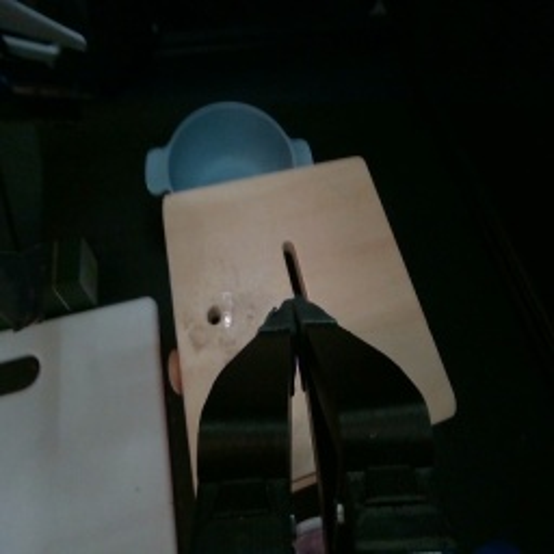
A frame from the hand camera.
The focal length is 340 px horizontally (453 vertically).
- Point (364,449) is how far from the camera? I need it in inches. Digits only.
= 2.8
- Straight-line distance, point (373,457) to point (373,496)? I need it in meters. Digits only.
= 0.006
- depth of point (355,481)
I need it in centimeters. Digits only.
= 7.1
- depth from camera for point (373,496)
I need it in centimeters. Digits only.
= 6.9
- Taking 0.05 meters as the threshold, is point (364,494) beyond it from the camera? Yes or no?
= Yes.
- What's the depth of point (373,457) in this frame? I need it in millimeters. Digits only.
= 71
